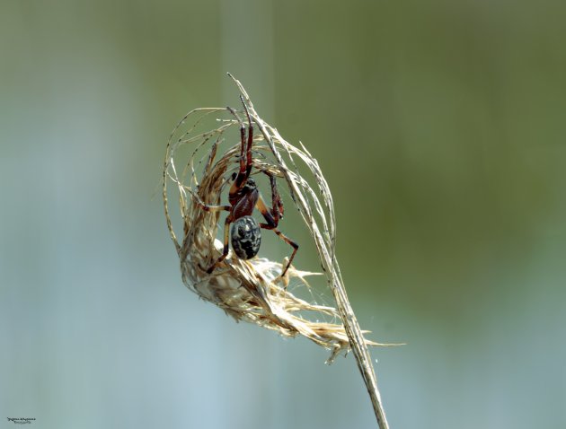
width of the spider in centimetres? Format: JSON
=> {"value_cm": 0.8}
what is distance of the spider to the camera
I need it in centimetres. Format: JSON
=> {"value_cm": 8.9}
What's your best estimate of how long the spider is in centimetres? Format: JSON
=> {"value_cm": 1.7}
